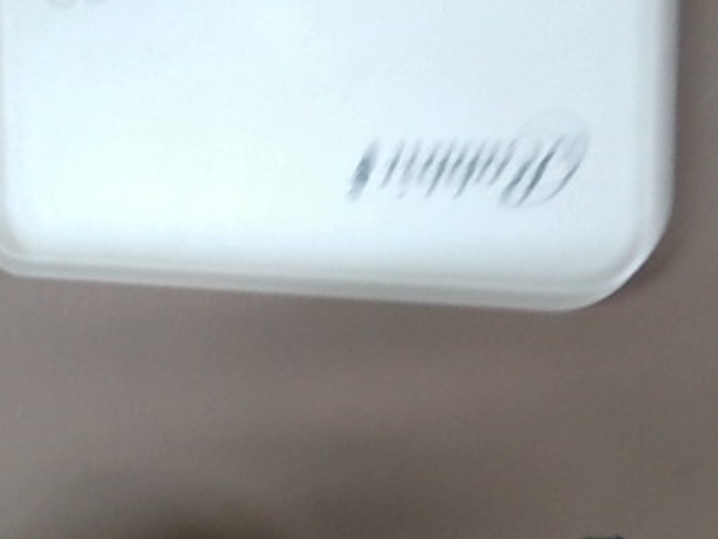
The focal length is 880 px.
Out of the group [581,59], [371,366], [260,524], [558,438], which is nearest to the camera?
[581,59]

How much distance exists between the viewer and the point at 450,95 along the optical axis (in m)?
0.311

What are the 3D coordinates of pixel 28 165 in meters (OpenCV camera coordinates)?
(-0.148, -0.047, 0.394)

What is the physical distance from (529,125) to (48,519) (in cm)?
28.0

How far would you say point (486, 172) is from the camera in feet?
1.014

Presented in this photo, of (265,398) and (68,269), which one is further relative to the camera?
(68,269)

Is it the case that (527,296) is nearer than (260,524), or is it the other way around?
(527,296)

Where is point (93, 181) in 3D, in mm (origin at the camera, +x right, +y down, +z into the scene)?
(-114, -38, 379)

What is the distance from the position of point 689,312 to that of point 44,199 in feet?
0.902

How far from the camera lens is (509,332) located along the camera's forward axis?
0.318 metres

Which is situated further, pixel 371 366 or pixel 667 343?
pixel 371 366

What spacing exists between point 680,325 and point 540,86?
0.312 feet

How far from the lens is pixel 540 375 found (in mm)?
316

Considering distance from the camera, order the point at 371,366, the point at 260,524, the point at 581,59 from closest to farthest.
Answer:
the point at 581,59
the point at 371,366
the point at 260,524

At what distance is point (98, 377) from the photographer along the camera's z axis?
390mm

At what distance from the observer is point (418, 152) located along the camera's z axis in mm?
318

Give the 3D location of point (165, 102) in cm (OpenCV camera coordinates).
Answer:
(-7.9, -6.9, 35.9)

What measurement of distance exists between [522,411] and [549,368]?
0.020 m

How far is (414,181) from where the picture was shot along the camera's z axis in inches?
12.61

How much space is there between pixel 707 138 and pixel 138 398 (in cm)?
25.3

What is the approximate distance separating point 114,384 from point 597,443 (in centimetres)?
20.6

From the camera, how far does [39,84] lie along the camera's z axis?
387 millimetres

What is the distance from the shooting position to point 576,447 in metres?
0.315
